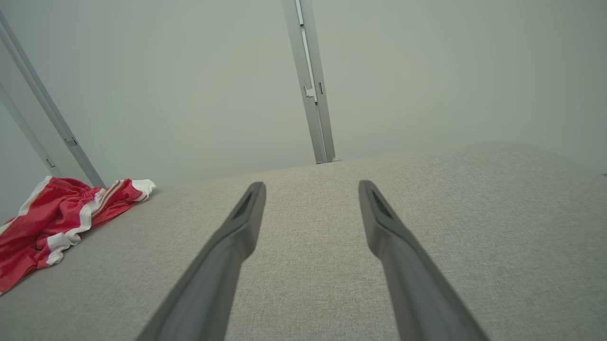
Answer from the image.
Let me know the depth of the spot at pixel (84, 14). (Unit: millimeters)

about 661 millimeters

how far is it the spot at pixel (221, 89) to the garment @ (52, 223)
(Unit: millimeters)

about 503 millimeters

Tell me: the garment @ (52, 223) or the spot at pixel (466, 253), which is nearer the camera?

the spot at pixel (466, 253)

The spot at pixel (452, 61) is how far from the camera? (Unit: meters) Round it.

about 0.59 meters

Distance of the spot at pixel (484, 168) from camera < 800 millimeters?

yes

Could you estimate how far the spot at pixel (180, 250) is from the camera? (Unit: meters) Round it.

about 0.32 meters

